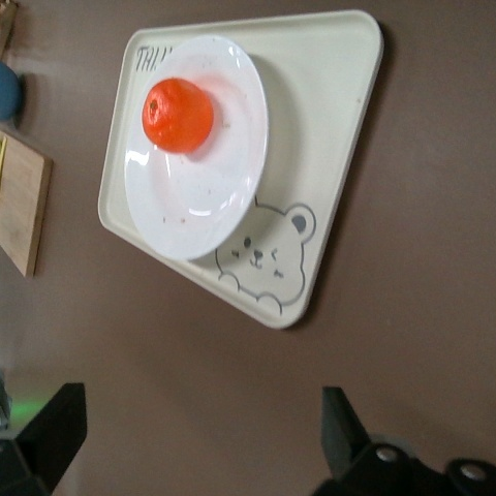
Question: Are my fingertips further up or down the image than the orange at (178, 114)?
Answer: Down

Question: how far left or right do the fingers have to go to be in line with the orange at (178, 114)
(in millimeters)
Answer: 40 mm to the left

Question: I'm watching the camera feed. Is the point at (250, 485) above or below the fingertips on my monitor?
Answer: Below

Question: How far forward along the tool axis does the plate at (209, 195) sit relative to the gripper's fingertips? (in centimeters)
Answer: Approx. 28.0 cm

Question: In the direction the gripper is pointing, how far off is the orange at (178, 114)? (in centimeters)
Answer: Approx. 24.6 cm

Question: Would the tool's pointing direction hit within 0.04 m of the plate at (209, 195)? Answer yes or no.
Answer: No

